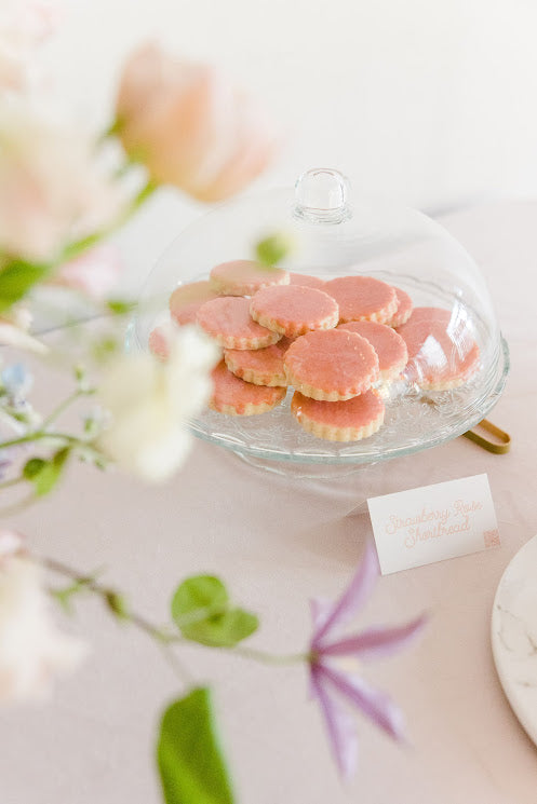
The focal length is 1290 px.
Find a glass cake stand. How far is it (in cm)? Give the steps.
Pixel: (330, 257)
Opposite edges: (184, 231), (495, 403)
Size in pixels = sqrt((495 - 184)^2 + (403 - 231)^2) = 355 px
True size ≈ 28.6 cm
Depth = focal length * true size / size in pixels = 1290 * 28.6 / 355 = 103.9 cm
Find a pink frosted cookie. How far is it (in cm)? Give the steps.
Pixel: (331, 365)
Opposite edges: (284, 364), (377, 365)
Size in pixels = sqrt((377 - 284)^2 + (365 - 364)^2) = 93 px
True size ≈ 6.7 cm
Depth = focal length * true size / size in pixels = 1290 * 6.7 / 93 = 92.9 cm
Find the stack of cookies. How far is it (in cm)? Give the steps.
Pixel: (311, 344)
Opposite edges: (152, 331), (470, 370)
Size in pixels = sqrt((470 - 152)^2 + (370 - 331)^2) = 320 px
True size ≈ 24.1 cm
Depth = focal length * true size / size in pixels = 1290 * 24.1 / 320 = 97.2 cm
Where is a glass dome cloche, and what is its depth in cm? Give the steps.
Pixel: (333, 327)
Opposite edges: (155, 269), (505, 379)
Size in pixels = sqrt((505 - 155)^2 + (379 - 269)^2) = 367 px
True size ≈ 28.4 cm
Depth = focal length * true size / size in pixels = 1290 * 28.4 / 367 = 99.8 cm
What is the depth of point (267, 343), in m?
0.98
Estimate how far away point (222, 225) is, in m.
1.06
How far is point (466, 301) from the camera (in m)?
1.04
